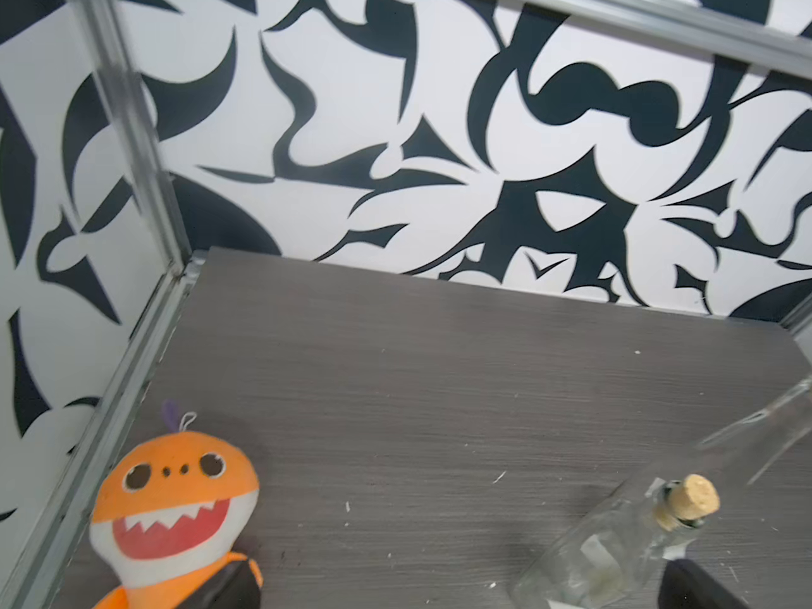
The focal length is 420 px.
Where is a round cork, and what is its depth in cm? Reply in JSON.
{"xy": [694, 501], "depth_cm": 25.2}
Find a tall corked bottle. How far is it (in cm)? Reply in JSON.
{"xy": [606, 557], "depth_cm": 31.2}
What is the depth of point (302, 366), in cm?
56.4
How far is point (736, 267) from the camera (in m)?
0.79
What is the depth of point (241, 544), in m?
0.43
